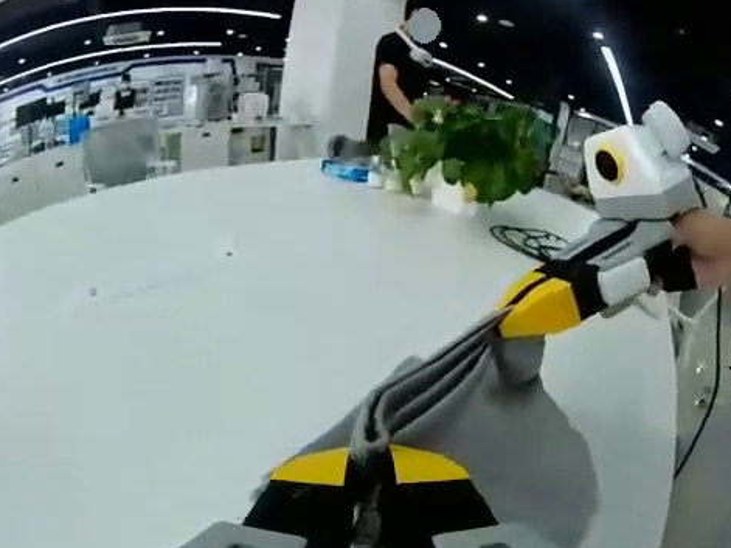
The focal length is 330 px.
In this image, is the person at pixel (398, 76) over 710 mm away from the camera?
=> yes
Range to the grey towel at pixel (488, 418) (mm)?
=> 233
which of the potted plant at pixel (475, 151) and the white table at pixel (131, 325) does the camera see from farther away
=> potted plant
In this picture, how far from the camera is point (587, 393) (mm)?
=> 276
point (474, 298) or point (132, 173) nearer to camera
=> point (474, 298)
